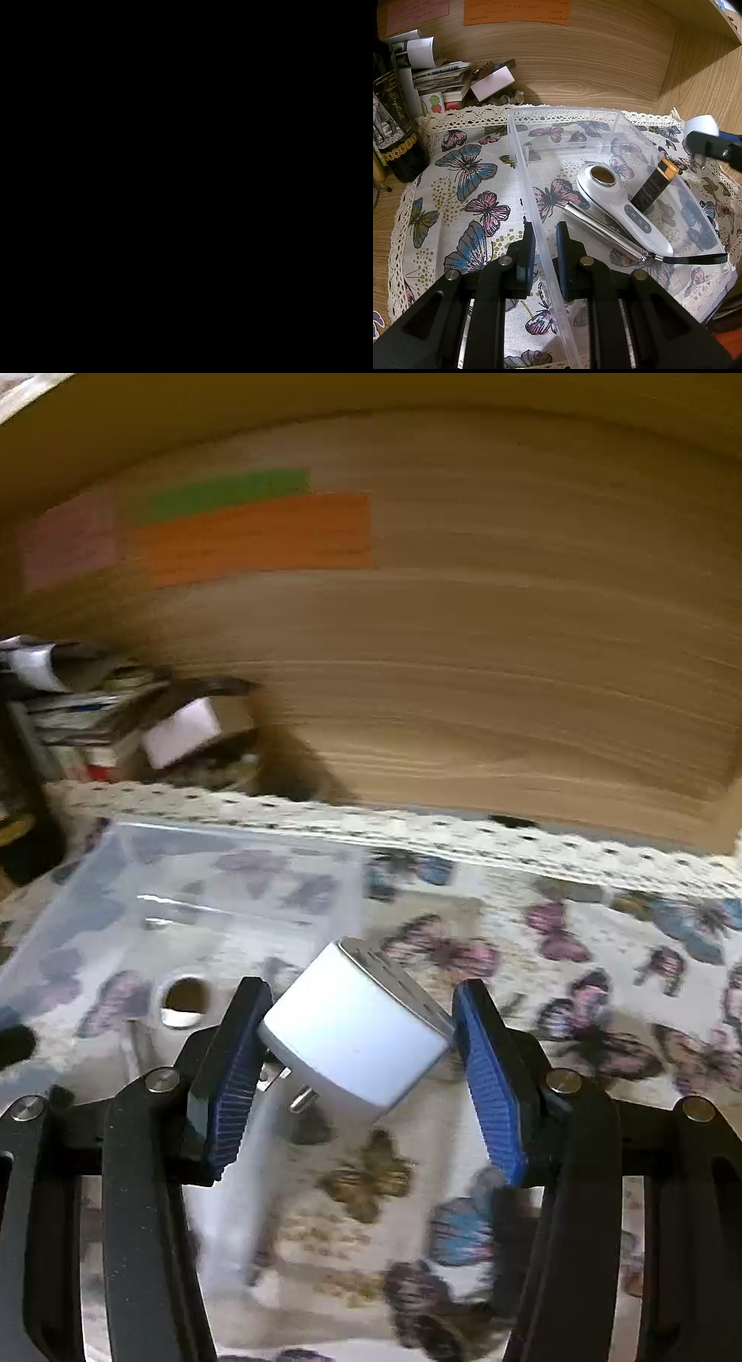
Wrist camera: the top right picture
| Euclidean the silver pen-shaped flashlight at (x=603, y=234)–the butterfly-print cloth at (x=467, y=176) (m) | 0.18 |
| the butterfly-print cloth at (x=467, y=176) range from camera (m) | 0.20 |
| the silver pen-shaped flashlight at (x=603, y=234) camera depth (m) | 0.17 |
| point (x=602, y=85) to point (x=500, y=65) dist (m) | 0.25 |
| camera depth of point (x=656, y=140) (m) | 0.35 |
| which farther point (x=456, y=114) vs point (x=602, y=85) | point (x=602, y=85) |
